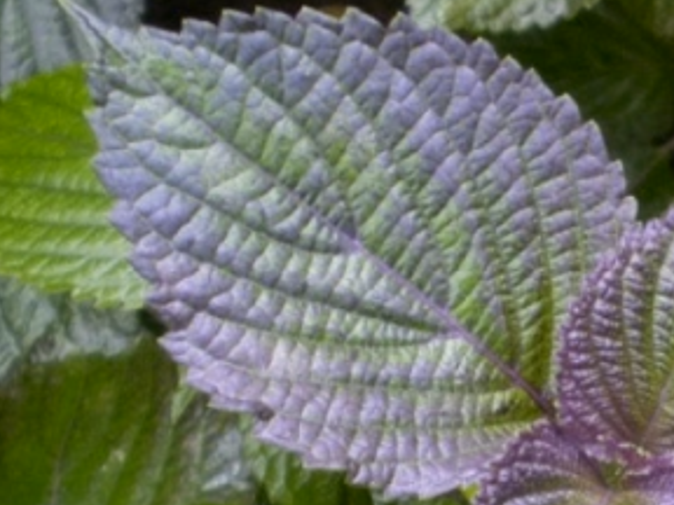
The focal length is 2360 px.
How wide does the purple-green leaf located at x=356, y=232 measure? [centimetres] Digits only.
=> 5.4
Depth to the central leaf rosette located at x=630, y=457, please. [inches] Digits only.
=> 11.9
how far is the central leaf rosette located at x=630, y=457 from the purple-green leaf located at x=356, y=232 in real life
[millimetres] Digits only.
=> 45
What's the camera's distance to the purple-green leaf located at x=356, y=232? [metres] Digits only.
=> 0.290
